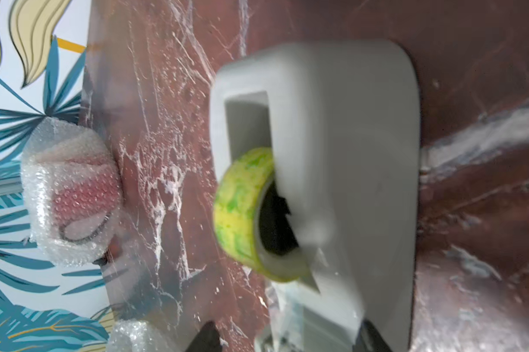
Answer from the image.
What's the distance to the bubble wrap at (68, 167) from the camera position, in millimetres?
358 mm
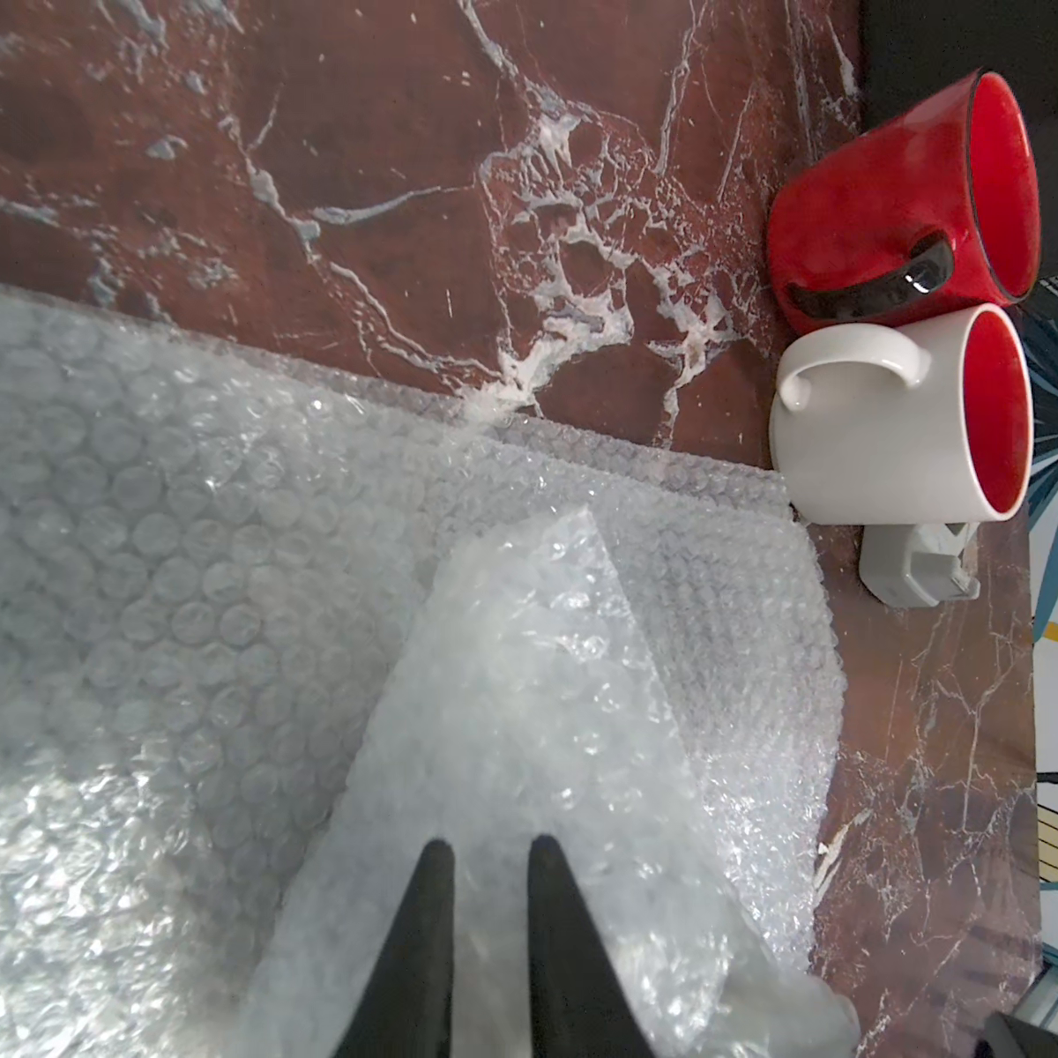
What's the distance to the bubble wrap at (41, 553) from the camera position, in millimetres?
133 mm
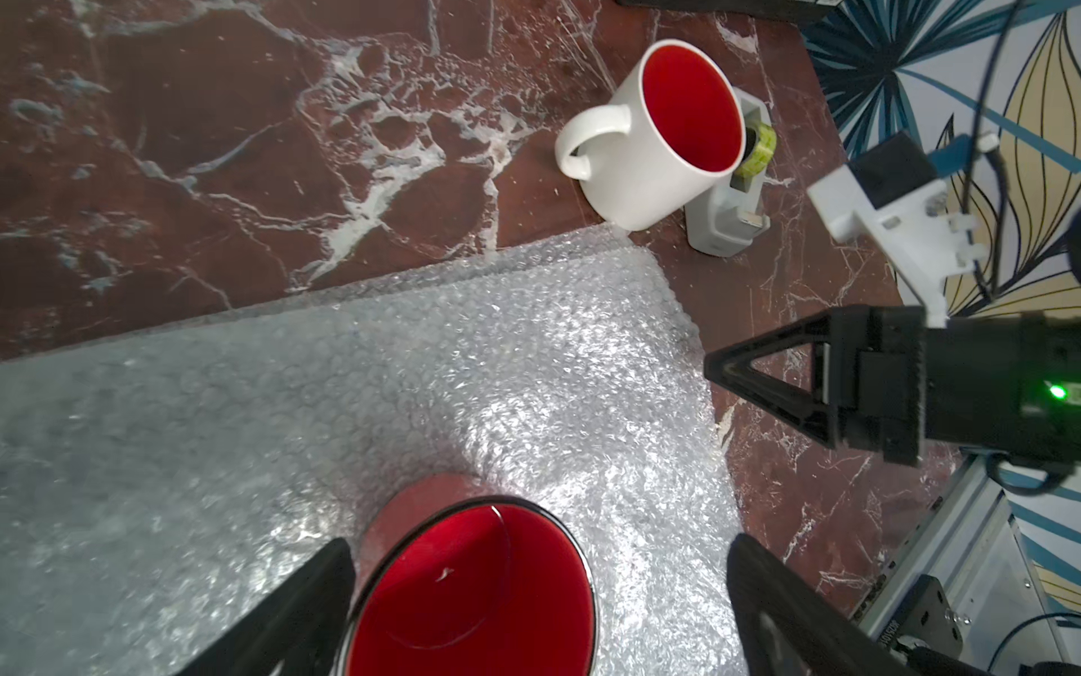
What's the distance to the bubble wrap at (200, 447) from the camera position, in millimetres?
173 mm
